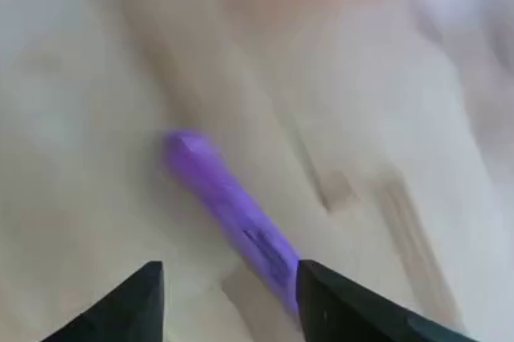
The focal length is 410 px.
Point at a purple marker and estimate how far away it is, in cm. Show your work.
Position in the image: (232, 222)
Edge pixels: (223, 231), (258, 204)
Size in the image = sqrt((258 - 223)^2 + (231 - 204)^2) = 44 px
True size: about 1.9 cm
Distance from the camera = focal length * true size / size in the image = 410 * 1.9 / 44 = 17.7 cm
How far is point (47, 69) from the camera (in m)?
0.151
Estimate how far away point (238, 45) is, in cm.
16.7
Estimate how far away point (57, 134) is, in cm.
15.5
